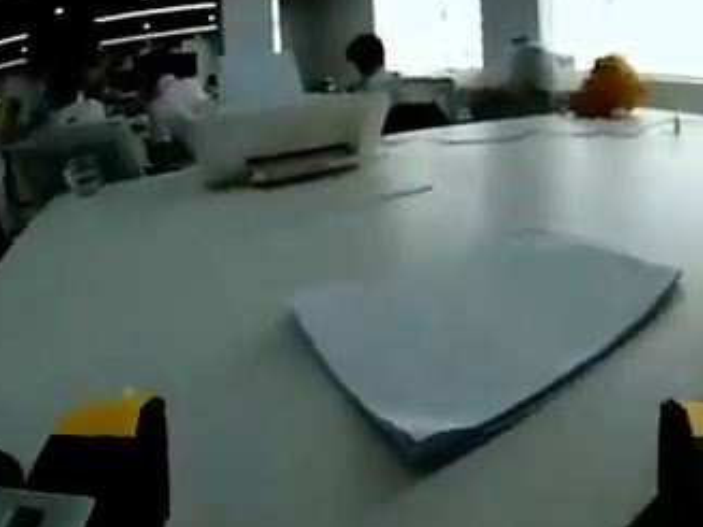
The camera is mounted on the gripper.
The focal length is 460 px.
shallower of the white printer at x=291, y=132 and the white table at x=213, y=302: The white table.
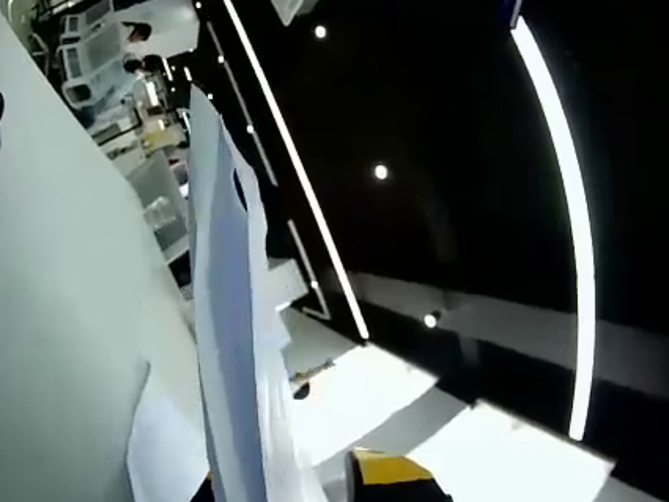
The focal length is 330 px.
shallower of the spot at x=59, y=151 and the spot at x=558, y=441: The spot at x=59, y=151.
